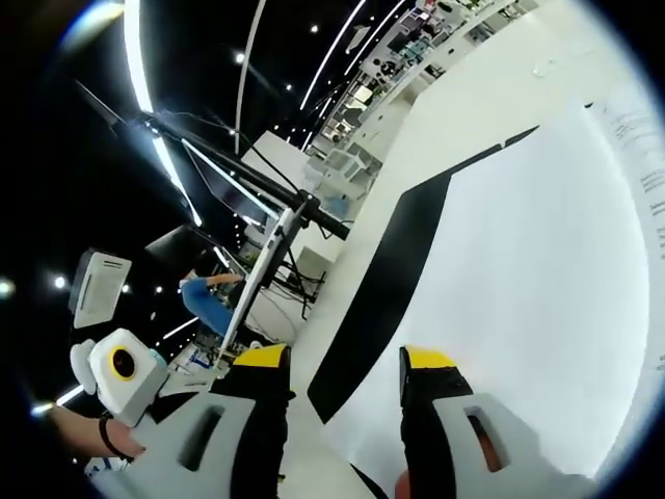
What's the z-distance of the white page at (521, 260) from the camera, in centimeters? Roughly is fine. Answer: Around 10 centimeters.
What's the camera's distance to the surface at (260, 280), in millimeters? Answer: Around 345 millimeters.
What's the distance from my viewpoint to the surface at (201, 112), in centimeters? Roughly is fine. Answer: Around 232 centimeters.
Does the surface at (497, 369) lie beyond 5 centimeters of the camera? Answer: Yep.
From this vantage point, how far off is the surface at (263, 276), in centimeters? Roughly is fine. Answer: Around 35 centimeters.
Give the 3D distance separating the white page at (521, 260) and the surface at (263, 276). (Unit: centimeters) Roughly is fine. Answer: Around 35 centimeters.
